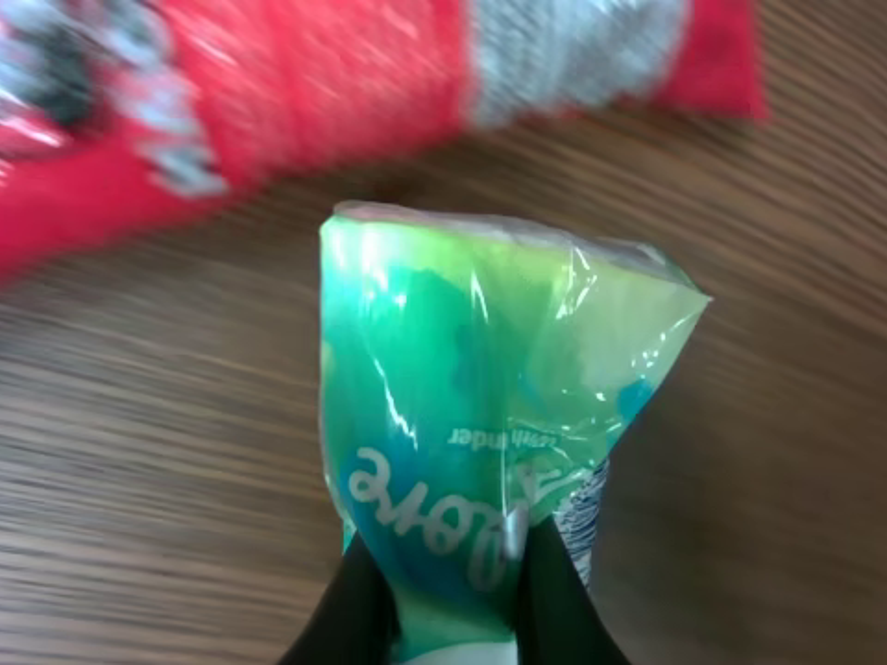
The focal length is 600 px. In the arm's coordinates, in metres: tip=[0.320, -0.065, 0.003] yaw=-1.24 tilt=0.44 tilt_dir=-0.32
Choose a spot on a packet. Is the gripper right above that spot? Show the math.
Packet: at (509, 326)
Spot straight below the gripper: (429, 507)
Gap right in the picture ~ 0.004 m
Gap up in the picture ~ 0.036 m
Picture right, in the arm's axes = (cos(yaw), sin(yaw)) = (cos(-1.24), sin(-1.24)) = (0.325, -0.946)
Picture up, in the arm's axes = (-sin(yaw), cos(yaw)) = (0.946, 0.325)
Move = gap right * picture right + gap up * picture up = 0.004 * (0.325, -0.946) + 0.036 * (0.946, 0.325) = (0.035, 0.008) m
Goal = tip + move = (0.320, -0.065) + (0.035, 0.008) = (0.355, -0.057) m
Length of the move = sqrt(0.035**2 + 0.008**2) = 0.036 m
Lined up (within 0.02 m)? 0.036 >= 0.02, so no
